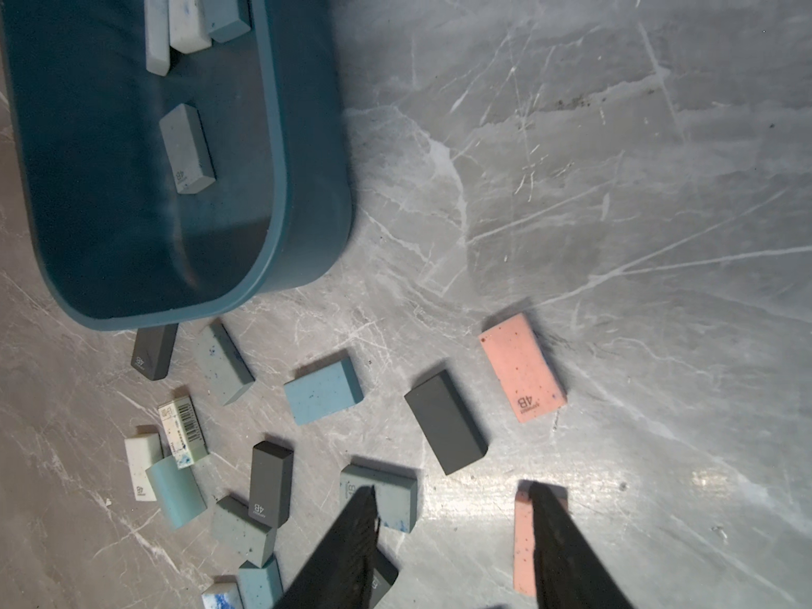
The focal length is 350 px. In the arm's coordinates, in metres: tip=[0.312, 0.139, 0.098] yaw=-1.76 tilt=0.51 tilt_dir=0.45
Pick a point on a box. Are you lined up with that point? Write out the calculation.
Box: pixel (312, 163)
Spot straight below the gripper: (507, 408)
Offset right in the image: about -0.079 m
Offset up in the image: about 0.104 m
Image right, in the arm's axes = (cos(yaw), sin(yaw)) = (cos(-1.76), sin(-1.76)) = (-0.188, -0.982)
Image up, in the arm's axes = (-sin(yaw), cos(yaw)) = (0.982, -0.188)
Move = offset right * image right + offset up * image up = -0.079 * (-0.188, -0.982) + 0.104 * (0.982, -0.188) = (0.117, 0.058) m
Target = tip + move = (0.312, 0.139) + (0.117, 0.058) = (0.429, 0.197) m
Distance to move = sqrt(0.117^2 + 0.058^2) = 0.131 m
Lined up (within 0.02 m)? 0.131 >= 0.02, so no
